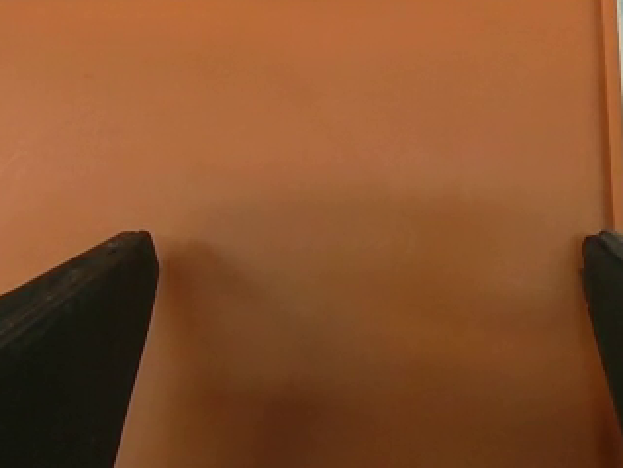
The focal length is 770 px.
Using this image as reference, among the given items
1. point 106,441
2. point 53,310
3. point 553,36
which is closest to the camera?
point 53,310

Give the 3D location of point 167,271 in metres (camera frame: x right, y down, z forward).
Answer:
(-0.030, 0.007, 0.166)

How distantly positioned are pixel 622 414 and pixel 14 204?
0.13 meters

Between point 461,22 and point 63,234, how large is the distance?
9.6 centimetres

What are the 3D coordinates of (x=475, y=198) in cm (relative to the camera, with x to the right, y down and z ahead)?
(3.3, -0.7, 15.6)

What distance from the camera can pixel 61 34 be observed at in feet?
0.56

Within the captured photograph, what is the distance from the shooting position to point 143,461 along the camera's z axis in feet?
0.54

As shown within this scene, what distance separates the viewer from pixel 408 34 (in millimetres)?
160

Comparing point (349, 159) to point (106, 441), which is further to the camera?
point (349, 159)

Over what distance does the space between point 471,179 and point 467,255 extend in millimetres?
16

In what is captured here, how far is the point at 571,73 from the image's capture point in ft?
0.50

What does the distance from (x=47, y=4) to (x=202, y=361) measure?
0.281 ft

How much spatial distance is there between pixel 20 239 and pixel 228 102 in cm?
5.3

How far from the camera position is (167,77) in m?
0.17

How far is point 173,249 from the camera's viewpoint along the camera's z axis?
6.54 inches

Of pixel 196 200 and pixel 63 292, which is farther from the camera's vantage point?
pixel 196 200

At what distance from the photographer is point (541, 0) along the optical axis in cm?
15.5

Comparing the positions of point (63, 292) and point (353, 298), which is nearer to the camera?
point (63, 292)

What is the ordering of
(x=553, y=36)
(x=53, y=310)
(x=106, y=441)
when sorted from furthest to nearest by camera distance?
(x=553, y=36), (x=106, y=441), (x=53, y=310)

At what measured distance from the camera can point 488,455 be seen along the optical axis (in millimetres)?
153

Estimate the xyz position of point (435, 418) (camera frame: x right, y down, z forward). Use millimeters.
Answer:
(25, 36, 155)

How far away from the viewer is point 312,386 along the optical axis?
16.0 cm

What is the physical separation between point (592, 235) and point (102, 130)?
10.4 cm
